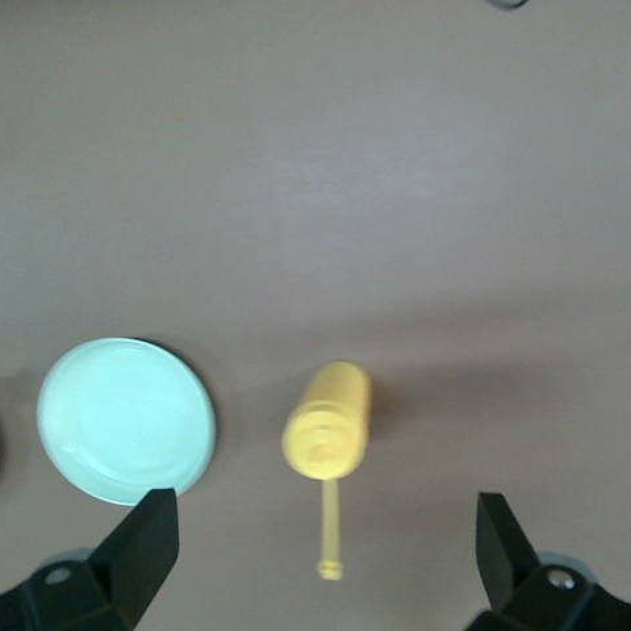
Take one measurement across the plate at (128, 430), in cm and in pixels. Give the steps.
Actual size ≈ 20.3 cm
Edges: (41, 439), (209, 399)
Apparent size = √((209 − 41)² + (439 − 399)²) = 173 px
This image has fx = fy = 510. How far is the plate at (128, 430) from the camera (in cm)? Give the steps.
Distance from the camera = focal length × actual size / apparent size = 510 × 20.3 / 173 = 59.8 cm
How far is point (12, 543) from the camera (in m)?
0.63
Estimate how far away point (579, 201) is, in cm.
54.0
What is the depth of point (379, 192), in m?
0.55
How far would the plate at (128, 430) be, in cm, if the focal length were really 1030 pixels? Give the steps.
Distance from the camera = focal length × actual size / apparent size = 1030 × 20.3 / 173 = 120.9 cm
